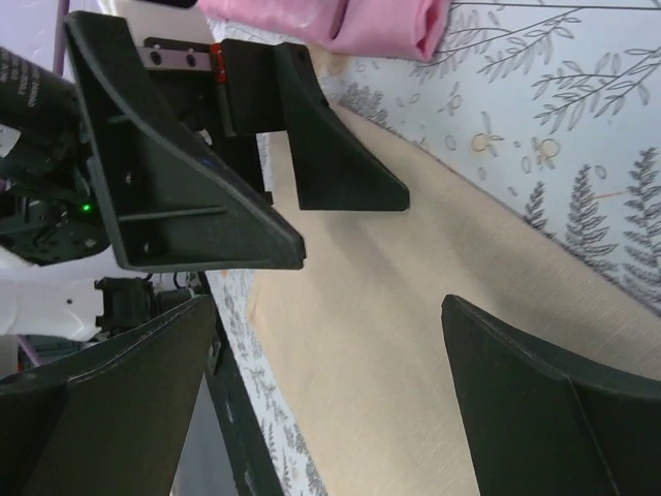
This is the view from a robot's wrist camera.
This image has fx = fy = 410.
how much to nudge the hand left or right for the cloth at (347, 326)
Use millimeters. About 12 millimeters right.
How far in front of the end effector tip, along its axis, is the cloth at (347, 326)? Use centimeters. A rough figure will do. About 6 centimeters, forward only.
